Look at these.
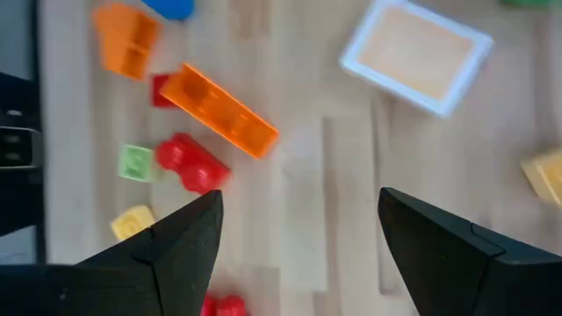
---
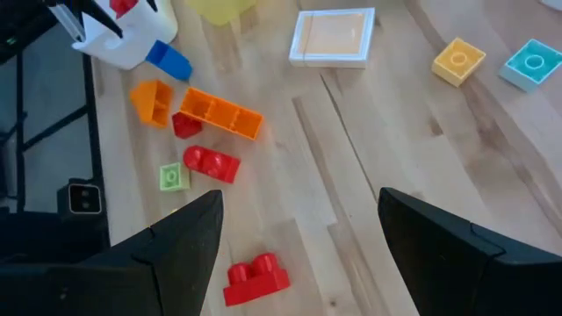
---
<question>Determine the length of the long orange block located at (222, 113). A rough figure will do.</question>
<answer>Approximately 10 cm.</answer>
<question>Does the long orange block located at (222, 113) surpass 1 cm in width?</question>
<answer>Yes.</answer>
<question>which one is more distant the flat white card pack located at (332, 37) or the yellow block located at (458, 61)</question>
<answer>The flat white card pack.</answer>
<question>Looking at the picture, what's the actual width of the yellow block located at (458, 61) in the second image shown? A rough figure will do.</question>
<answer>Approximately 3 cm.</answer>
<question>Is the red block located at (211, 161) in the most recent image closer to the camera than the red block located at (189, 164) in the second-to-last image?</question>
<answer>No.</answer>
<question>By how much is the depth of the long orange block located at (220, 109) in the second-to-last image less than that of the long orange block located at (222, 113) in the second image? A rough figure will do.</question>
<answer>11 cm.</answer>
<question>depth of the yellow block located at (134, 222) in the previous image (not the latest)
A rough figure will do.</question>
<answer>Approximately 28 cm.</answer>
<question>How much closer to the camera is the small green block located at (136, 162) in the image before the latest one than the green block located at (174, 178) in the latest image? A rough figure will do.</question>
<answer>9 cm.</answer>
